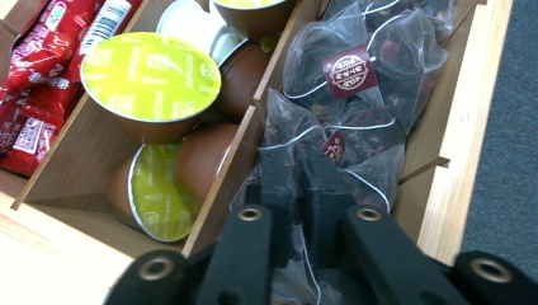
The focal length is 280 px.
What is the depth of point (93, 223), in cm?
11.5
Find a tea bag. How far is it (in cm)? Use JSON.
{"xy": [406, 50], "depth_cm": 11.6}
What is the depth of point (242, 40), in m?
0.146
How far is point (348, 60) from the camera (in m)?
0.122
